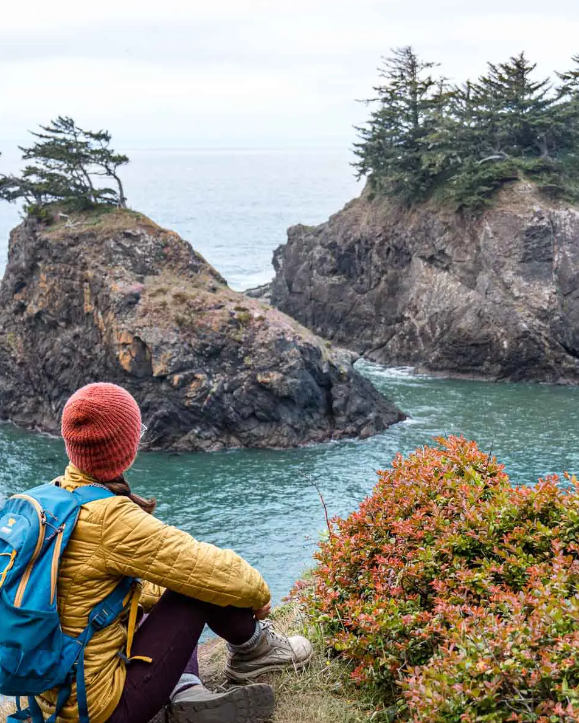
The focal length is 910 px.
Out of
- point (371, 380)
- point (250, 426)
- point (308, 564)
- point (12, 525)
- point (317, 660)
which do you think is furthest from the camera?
point (371, 380)

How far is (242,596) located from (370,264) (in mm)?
55076

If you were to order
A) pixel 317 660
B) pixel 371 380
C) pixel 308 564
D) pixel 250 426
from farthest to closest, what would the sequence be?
pixel 371 380
pixel 250 426
pixel 308 564
pixel 317 660

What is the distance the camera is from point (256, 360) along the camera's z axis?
39977 mm

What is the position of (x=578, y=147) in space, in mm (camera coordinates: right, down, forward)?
(18063, -13396, 57834)

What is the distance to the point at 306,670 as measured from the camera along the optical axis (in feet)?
24.3

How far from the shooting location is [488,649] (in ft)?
17.6

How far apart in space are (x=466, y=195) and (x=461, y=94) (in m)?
7.67

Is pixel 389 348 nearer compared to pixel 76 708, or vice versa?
pixel 76 708

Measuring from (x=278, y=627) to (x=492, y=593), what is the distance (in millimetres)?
3058

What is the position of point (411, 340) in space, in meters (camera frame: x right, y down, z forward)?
(7.34, -1.26, 55.37)

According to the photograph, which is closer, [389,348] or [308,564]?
[308,564]

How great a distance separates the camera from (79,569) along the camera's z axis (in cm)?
572

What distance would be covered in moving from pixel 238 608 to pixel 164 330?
113 feet

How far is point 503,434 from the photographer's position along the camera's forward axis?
127 feet

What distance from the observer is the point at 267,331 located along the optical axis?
40.8 m

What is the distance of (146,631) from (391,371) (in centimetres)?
4771

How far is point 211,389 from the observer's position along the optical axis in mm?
39100

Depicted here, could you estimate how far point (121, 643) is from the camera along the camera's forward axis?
19.7 feet

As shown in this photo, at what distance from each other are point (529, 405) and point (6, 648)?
40429 mm

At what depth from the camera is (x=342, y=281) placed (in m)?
61.2

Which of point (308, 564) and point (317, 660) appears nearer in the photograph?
point (317, 660)

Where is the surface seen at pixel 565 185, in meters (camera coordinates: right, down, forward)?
(16.49, -10.54, 55.20)
